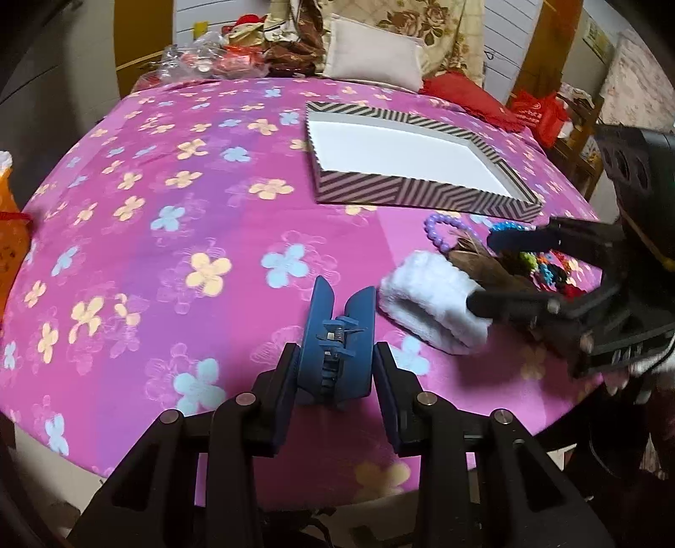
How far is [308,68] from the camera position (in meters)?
0.697

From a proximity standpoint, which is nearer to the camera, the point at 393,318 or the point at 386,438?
the point at 386,438

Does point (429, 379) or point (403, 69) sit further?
point (403, 69)

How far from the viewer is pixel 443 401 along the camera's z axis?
7.4cm

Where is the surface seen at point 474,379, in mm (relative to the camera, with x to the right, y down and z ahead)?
(103, 72, 166)

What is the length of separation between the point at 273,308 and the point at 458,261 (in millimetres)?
154

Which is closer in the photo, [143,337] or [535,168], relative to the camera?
[143,337]

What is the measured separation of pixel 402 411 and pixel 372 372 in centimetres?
3.9

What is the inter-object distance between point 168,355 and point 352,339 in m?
0.124

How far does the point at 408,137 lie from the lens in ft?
1.256

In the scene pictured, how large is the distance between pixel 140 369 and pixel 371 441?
0.160 m

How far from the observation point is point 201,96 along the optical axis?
1.425 feet

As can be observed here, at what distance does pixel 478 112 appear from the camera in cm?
65.9

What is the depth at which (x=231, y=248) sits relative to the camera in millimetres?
200

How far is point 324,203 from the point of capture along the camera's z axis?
247 mm

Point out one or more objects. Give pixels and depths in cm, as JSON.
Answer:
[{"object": "blue hair clip", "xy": [338, 380], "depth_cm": 11.6}, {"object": "pink flowered cloth", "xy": [169, 253], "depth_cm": 18.8}]

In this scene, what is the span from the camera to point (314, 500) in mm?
111

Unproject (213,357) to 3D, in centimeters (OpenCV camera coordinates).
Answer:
(-8.1, 4.8, 15.0)
